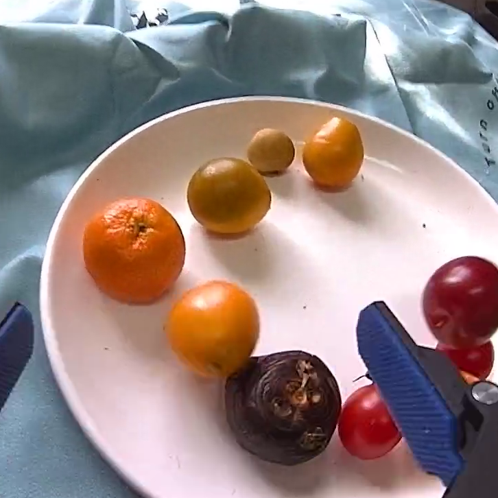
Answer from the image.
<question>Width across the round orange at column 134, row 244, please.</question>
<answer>Somewhere near 4.4 centimeters.</answer>
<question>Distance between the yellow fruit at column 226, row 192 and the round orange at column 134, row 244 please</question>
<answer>Looks like 5.5 centimeters.</answer>
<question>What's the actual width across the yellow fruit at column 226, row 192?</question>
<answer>I'd put it at 3.9 centimeters.</answer>
